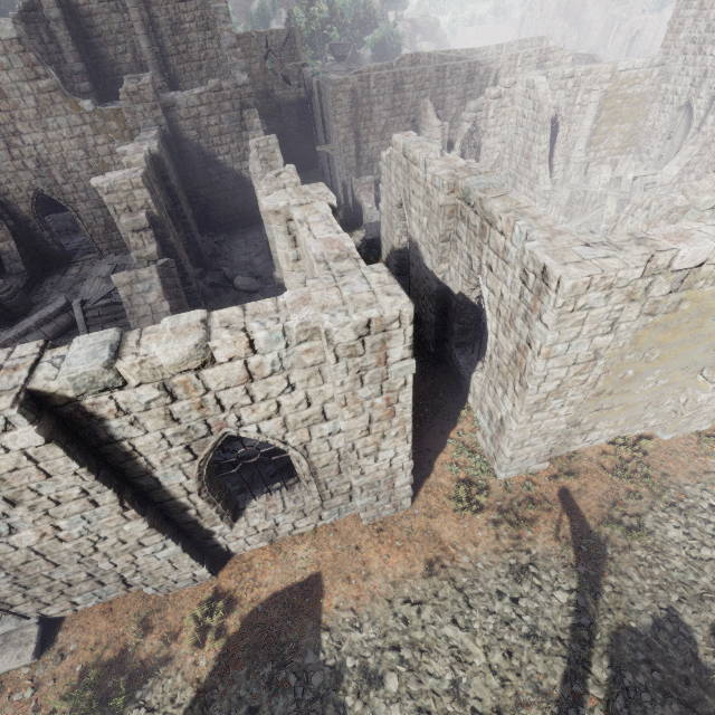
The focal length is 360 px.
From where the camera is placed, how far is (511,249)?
24.0 ft

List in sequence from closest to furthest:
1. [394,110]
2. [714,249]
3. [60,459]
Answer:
[60,459] < [714,249] < [394,110]

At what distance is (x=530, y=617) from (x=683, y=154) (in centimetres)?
2677

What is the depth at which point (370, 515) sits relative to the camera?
28.5 feet

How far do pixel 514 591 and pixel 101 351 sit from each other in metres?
8.86

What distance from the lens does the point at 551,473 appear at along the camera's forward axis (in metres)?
9.41

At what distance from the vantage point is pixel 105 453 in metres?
5.45

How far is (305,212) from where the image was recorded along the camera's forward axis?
762 cm

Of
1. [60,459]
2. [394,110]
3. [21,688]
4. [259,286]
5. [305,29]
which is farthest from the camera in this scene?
[305,29]

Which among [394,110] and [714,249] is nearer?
[714,249]

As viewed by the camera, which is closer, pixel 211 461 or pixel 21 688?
pixel 211 461

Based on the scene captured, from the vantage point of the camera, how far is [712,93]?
65.9ft

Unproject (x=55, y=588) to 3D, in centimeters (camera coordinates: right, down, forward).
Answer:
(-626, 478, 741)

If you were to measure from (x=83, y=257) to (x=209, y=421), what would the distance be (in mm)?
22768

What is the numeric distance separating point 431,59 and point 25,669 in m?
39.0

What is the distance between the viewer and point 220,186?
69.9 feet

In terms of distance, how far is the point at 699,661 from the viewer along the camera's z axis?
6.46m

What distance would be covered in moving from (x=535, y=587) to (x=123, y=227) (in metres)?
15.3

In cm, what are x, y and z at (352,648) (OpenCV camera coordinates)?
(-10, 586, 720)

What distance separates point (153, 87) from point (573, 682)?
85.5 feet

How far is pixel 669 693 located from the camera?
621cm

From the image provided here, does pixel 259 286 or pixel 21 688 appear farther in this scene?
pixel 259 286

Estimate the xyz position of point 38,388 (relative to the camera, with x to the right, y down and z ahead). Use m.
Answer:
(-3.97, 0.38, 4.45)
